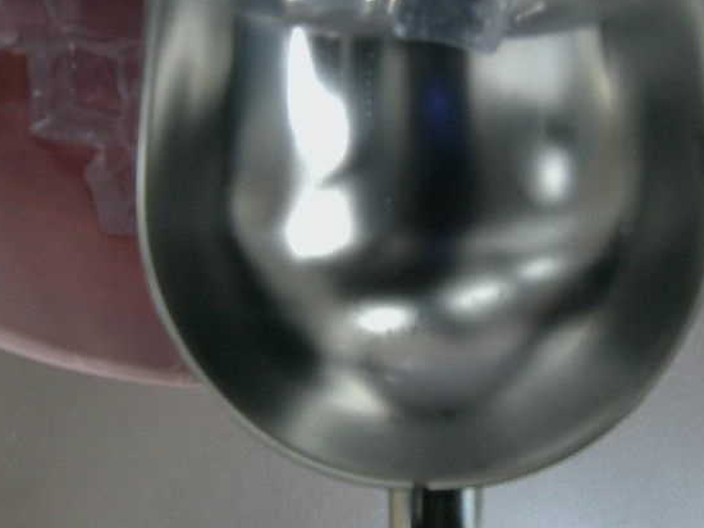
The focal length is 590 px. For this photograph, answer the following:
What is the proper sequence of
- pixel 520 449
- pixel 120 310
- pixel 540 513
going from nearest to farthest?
pixel 520 449, pixel 120 310, pixel 540 513

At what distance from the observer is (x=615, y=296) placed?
0.386 feet

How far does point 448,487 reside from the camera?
4.17 inches

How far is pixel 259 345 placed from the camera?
115 mm

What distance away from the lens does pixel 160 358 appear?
0.136m

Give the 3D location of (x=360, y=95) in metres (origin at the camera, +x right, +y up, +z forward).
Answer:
(0.002, 0.034, 0.119)

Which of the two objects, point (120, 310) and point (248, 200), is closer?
point (248, 200)

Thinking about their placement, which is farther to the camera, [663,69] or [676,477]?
[676,477]

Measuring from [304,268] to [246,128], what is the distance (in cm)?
3.0

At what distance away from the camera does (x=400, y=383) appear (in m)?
0.113

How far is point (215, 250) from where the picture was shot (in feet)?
0.378

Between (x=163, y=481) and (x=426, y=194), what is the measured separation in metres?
0.188

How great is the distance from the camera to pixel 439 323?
11.6 cm

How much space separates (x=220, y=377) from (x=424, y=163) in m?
0.057

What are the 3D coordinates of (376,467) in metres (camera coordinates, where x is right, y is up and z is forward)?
(0.004, -0.036, 0.107)

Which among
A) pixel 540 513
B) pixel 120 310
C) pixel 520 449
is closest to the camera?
pixel 520 449

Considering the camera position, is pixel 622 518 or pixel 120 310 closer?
pixel 120 310

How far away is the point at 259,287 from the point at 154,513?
179 millimetres

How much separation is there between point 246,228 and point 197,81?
3.0 cm

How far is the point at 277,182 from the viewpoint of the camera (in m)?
0.117

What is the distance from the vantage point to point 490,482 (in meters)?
0.108

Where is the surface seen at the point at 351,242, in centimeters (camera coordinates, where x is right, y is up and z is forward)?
(0.0, 0.4, 11.7)
